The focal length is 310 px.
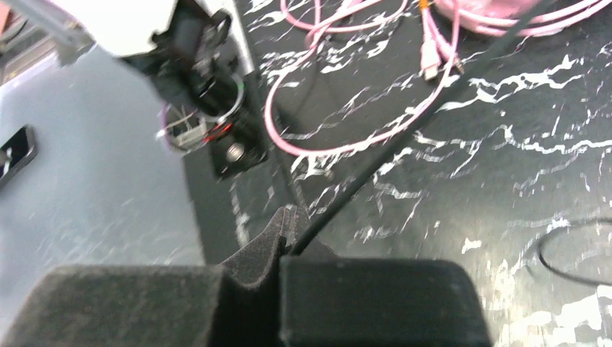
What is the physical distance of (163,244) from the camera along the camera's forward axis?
14.72 inches

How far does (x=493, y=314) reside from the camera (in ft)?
0.809

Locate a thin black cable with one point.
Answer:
[375, 159]

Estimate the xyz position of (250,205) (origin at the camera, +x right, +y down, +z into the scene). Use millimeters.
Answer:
(-62, 32, 348)

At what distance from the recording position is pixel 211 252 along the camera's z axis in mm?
348

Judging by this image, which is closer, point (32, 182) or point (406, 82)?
point (406, 82)

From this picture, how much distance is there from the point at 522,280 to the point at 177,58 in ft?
1.115

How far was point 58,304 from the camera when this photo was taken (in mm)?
30

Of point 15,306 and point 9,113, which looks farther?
point 9,113

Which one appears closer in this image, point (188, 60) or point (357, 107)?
point (188, 60)

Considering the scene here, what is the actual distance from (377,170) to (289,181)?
0.094m

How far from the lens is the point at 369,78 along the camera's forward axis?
13.45 inches

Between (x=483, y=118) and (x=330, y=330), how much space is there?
0.315m

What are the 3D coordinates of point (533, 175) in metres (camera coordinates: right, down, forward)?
(0.193, -0.001, 0.263)

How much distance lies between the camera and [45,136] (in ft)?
1.693

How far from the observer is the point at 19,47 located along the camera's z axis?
62.9 cm

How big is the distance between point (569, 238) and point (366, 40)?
271 millimetres

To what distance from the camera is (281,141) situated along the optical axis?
0.347 m
